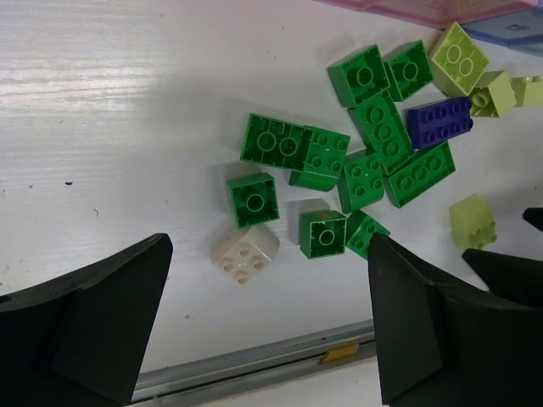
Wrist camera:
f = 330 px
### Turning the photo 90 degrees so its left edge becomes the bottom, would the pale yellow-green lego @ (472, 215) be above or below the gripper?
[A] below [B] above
[B]

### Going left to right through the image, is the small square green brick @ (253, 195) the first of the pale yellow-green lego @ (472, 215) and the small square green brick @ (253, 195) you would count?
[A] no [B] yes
[B]

